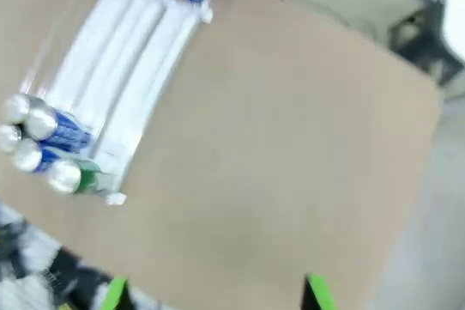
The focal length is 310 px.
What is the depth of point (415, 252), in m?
1.368
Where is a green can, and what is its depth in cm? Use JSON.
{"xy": [72, 176], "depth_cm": 38.4}
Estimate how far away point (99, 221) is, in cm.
52.8
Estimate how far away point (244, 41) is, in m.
0.512
